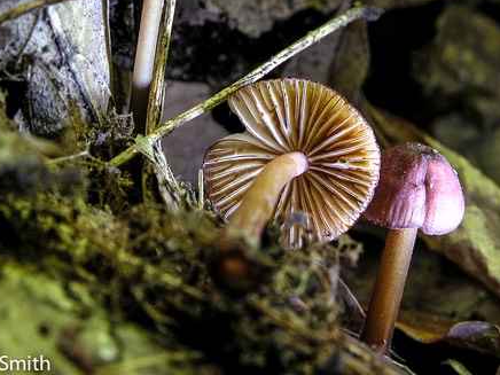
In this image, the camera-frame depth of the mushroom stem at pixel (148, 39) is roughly 15 cm.
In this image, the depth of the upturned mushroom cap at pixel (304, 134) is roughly 15 cm.
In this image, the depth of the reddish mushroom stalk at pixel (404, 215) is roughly 15 cm.
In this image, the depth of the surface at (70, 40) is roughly 14 cm.
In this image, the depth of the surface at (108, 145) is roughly 15 cm.
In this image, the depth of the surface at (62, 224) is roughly 13 cm.
